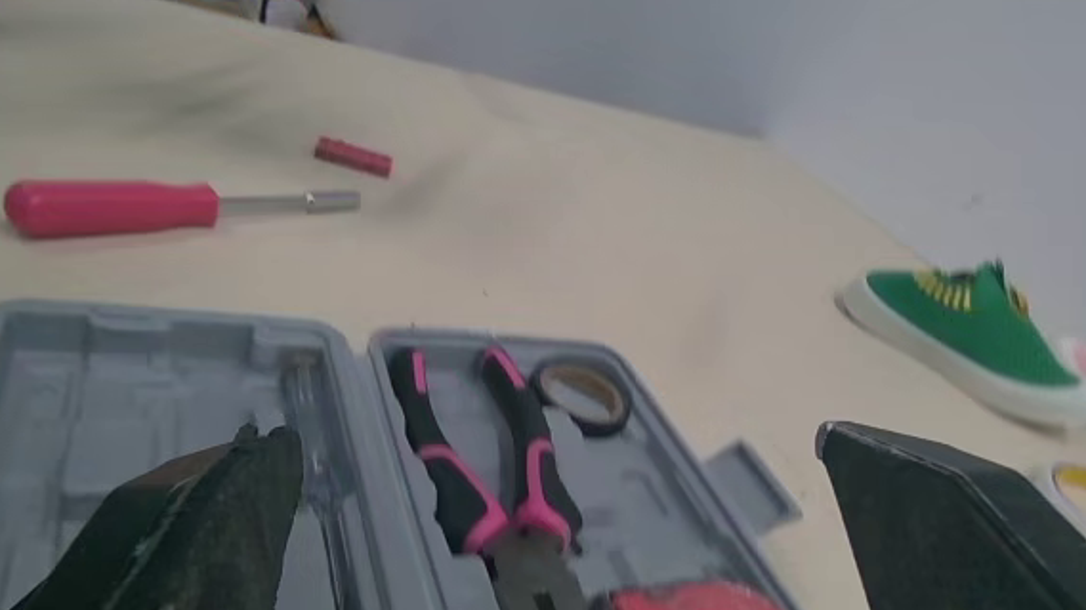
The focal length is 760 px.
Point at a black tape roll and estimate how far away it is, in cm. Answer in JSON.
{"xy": [562, 382], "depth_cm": 32.7}
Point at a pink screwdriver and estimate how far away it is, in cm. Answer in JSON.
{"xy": [41, 206], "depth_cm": 30.1}
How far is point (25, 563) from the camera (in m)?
0.183
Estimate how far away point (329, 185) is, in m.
0.435
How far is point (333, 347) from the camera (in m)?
0.275
